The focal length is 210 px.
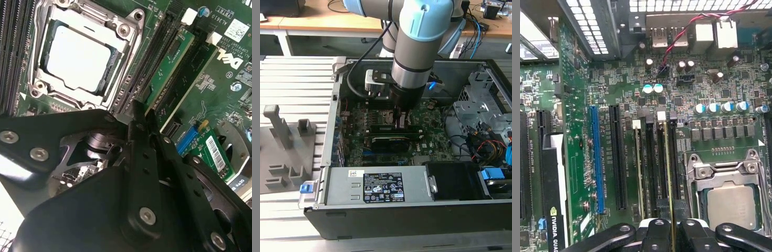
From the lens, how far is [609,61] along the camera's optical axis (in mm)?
192

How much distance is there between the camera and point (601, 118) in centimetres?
18.9

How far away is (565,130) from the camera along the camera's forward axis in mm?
116

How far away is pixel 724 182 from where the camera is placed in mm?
181

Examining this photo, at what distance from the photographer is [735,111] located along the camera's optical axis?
192mm

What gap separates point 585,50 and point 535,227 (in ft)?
0.51

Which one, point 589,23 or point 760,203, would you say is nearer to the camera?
point 589,23

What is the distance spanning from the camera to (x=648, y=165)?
18.5cm

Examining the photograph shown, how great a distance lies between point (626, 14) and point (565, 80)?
2.98 inches

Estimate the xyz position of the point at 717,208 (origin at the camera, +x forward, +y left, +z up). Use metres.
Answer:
(0.179, -0.063, -0.073)

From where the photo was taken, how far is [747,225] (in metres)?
0.18

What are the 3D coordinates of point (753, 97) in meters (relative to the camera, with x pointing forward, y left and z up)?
(0.193, -0.103, 0.027)

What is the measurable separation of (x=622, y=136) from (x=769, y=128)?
0.14 m

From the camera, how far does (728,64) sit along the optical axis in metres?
0.19

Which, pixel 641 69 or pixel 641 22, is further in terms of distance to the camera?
pixel 641 69

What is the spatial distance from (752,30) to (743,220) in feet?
0.56

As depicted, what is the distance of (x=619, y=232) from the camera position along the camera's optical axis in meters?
0.10

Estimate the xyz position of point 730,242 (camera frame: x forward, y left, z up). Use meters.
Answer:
(0.095, -0.040, -0.055)

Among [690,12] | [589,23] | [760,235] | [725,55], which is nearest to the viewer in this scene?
[760,235]

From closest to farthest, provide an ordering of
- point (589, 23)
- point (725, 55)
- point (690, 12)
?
point (589, 23) < point (690, 12) < point (725, 55)

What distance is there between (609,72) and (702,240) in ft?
0.50

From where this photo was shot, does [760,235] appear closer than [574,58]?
Yes

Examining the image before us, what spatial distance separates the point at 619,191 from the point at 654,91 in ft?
0.30
